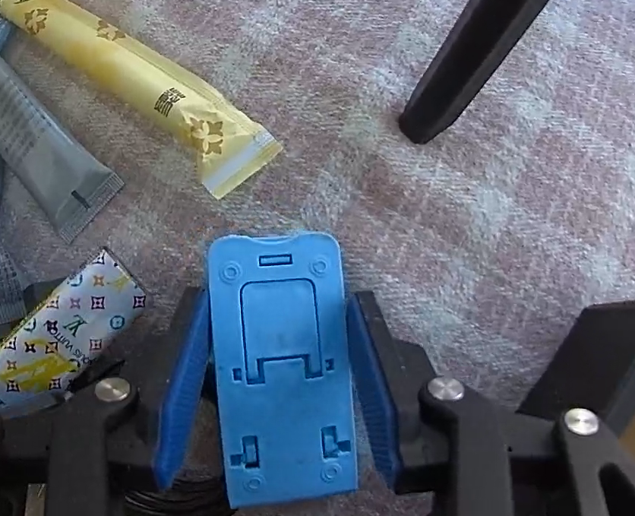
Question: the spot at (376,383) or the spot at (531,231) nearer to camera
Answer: The spot at (376,383).

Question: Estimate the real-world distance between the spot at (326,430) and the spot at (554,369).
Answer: 0.071 m.

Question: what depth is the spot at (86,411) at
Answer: 0.073 m.

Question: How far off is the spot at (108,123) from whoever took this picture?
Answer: 0.146 m.

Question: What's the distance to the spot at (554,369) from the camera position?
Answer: 0.129 m.

